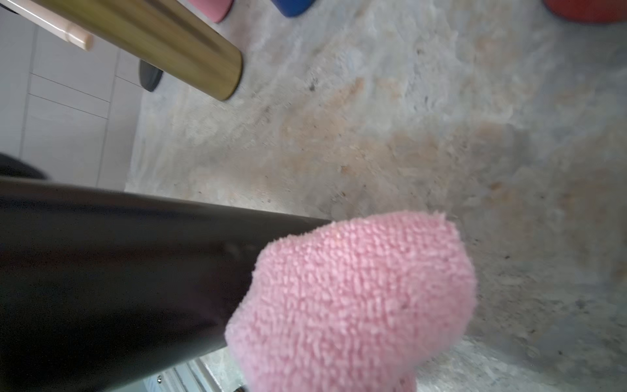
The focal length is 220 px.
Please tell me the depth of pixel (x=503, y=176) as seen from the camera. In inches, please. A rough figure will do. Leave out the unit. 5
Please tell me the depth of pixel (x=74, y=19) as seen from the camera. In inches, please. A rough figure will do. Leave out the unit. 7
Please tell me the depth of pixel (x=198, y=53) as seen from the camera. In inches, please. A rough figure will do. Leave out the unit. 10
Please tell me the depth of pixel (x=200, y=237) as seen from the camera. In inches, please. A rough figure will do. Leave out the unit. 3
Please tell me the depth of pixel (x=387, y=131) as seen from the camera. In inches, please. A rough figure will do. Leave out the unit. 6
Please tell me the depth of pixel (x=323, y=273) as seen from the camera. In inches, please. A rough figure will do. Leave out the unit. 2
